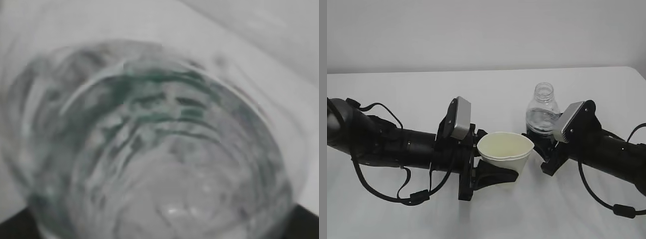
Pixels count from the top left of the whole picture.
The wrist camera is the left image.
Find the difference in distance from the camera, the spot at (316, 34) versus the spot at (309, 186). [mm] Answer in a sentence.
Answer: The range offset of the spot at (316, 34) beyond the spot at (309, 186) is 136mm.
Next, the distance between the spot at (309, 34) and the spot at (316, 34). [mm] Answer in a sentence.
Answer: Between the spot at (309, 34) and the spot at (316, 34), the distance is 9mm.
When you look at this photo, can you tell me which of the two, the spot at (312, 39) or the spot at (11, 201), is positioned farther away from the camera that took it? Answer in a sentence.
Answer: Of the two, the spot at (312, 39) and the spot at (11, 201), the farther is the spot at (312, 39).
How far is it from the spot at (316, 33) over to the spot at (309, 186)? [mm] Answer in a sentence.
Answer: The real-world distance between the spot at (316, 33) and the spot at (309, 186) is approximately 233mm.
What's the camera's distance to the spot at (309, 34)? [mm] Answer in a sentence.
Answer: The range from the camera to the spot at (309, 34) is 395mm.
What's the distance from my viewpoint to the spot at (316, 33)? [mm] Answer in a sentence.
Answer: In this image, the depth of the spot at (316, 33) is roughly 388mm.
